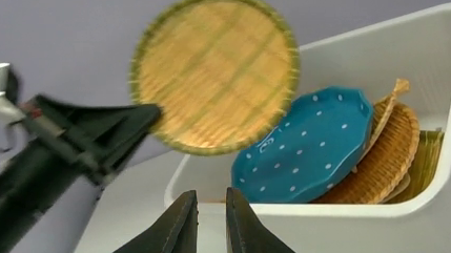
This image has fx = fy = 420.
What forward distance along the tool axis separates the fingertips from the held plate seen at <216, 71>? 25 cm
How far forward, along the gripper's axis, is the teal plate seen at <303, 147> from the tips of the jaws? 24 cm
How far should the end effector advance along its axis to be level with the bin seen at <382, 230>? 9 cm
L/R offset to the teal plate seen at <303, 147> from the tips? 10 cm to the right
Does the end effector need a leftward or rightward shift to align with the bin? Right
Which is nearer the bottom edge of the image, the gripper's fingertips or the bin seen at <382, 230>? The bin seen at <382, 230>
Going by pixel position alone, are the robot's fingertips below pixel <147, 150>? Yes
